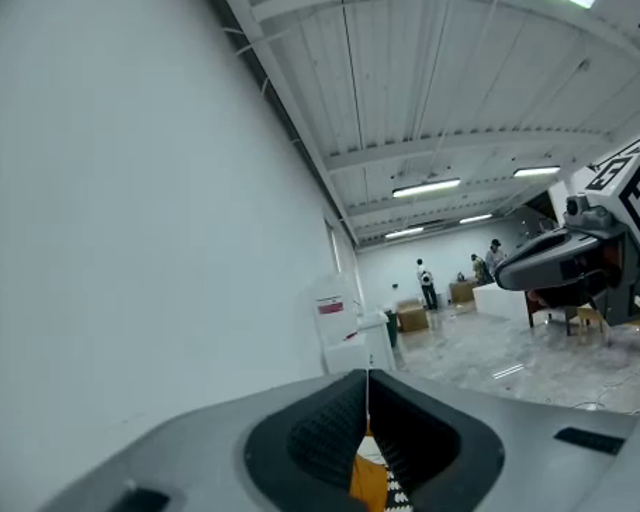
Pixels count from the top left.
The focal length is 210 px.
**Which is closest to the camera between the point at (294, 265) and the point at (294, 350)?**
the point at (294, 350)

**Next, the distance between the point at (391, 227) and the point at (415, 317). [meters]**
~1.90 m

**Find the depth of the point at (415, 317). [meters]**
~3.76 m

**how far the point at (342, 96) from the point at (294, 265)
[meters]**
~1.54 m

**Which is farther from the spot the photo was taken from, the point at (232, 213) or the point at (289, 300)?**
the point at (289, 300)

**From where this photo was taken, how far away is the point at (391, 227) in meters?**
~4.17 m

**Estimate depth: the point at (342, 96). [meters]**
~1.65 m

